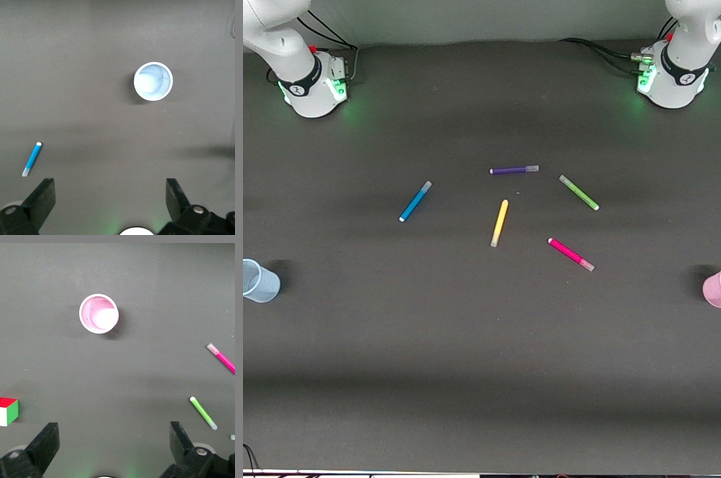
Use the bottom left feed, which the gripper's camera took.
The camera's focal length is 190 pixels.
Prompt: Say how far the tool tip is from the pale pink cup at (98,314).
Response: About 421 millimetres

